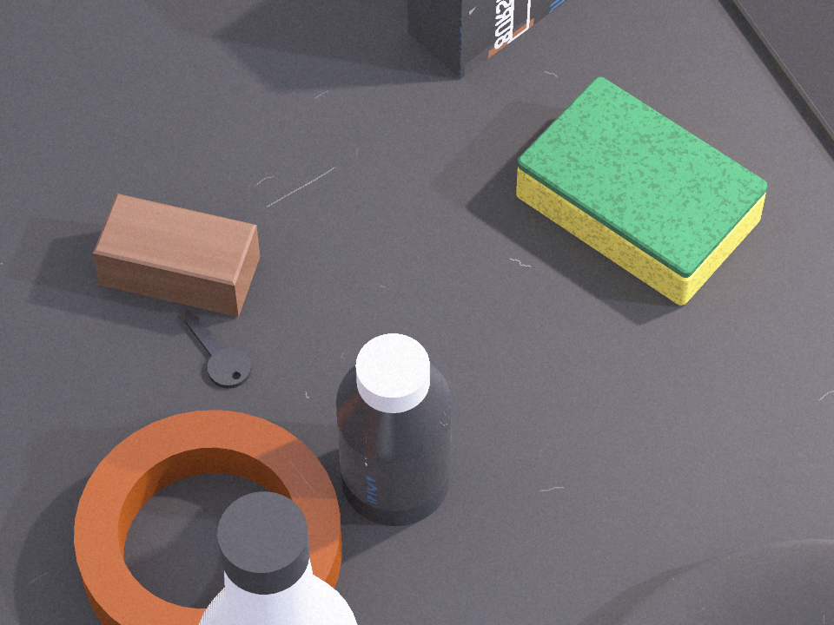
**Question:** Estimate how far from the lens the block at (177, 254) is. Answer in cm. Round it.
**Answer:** about 112 cm

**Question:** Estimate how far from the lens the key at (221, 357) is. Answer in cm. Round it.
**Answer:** about 113 cm

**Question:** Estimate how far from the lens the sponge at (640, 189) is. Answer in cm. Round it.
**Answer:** about 114 cm

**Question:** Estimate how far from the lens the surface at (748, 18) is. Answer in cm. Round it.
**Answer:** about 122 cm

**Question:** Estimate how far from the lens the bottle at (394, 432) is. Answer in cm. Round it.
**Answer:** about 102 cm

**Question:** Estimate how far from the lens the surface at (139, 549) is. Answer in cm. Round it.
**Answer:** about 108 cm

